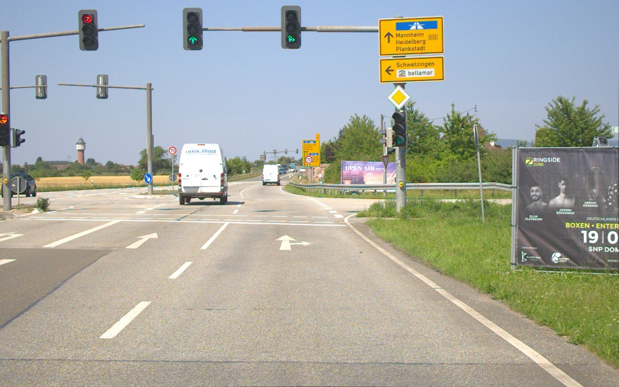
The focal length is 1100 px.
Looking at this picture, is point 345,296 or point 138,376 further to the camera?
point 345,296

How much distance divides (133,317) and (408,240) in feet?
41.7

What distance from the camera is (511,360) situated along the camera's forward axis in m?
9.12

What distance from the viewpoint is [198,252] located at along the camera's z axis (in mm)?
21137

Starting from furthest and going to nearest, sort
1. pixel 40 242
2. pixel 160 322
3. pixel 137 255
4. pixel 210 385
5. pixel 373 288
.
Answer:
pixel 40 242 → pixel 137 255 → pixel 373 288 → pixel 160 322 → pixel 210 385

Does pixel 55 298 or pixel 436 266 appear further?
pixel 436 266

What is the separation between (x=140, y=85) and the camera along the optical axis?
6261cm

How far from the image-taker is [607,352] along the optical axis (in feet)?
30.3

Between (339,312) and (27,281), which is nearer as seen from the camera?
(339,312)

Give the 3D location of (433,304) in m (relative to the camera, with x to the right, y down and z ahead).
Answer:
(1.50, 1.35, 13.14)

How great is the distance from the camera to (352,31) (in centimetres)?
3617

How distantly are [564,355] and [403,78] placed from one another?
2674cm

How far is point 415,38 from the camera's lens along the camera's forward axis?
35.7 m

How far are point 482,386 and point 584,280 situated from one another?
24.0 feet

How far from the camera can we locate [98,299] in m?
13.3

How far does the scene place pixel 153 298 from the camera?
1355 cm

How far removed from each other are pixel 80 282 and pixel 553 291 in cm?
645

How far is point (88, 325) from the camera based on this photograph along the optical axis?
1109cm

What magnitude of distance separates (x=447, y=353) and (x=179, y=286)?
6.26 metres

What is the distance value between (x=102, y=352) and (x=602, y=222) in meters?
8.78

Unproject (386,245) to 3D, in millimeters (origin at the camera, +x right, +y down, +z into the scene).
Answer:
(1713, 1193, 23851)

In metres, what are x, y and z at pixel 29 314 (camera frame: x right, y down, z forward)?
(-2.97, 1.32, 11.80)

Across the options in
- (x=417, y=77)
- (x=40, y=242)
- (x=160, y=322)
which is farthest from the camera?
(x=417, y=77)
